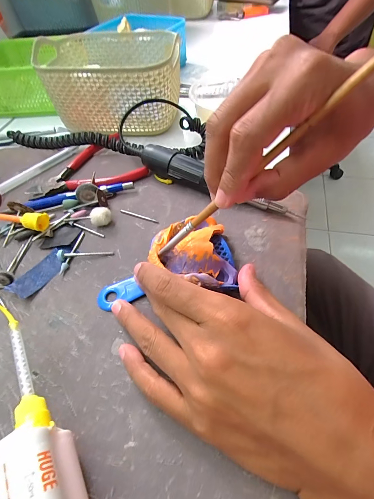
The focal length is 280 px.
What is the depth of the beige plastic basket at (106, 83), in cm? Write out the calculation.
Edge pixels: (31, 64), (179, 64)
Physical span across the line of sight ≈ 19.5 cm
Apparent span = 179 − 31 = 148 px
Distance = focal length × physical span ÷ apparent span = 280 × 19.5 ÷ 148 = 36.9 cm
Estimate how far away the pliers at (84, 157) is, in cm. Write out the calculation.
Edge pixels: (26, 192), (149, 172)
Physical span across the line of sight ≈ 13.7 cm
Apparent span = √((149 − 26)² + (192 − 172)²) = 125 px
Distance = focal length × physical span ÷ apparent span = 280 × 13.7 ÷ 125 = 30.7 cm
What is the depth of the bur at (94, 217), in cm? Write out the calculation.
Edge pixels: (69, 219), (112, 216)
Physical span across the line of sight ≈ 4.0 cm
Apparent span = √((112 − 69)² + (219 − 216)²) = 43 px
Distance = focal length × physical span ÷ apparent span = 280 × 4.0 ÷ 43 = 26.0 cm
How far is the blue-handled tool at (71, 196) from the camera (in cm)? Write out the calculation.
Edge pixels: (27, 206), (133, 184)
Physical span across the line of sight ≈ 11.2 cm
Apparent span = √((133 − 27)² + (206 − 184)²) = 108 px
Distance = focal length × physical span ÷ apparent span = 280 × 11.2 ÷ 108 = 29.0 cm
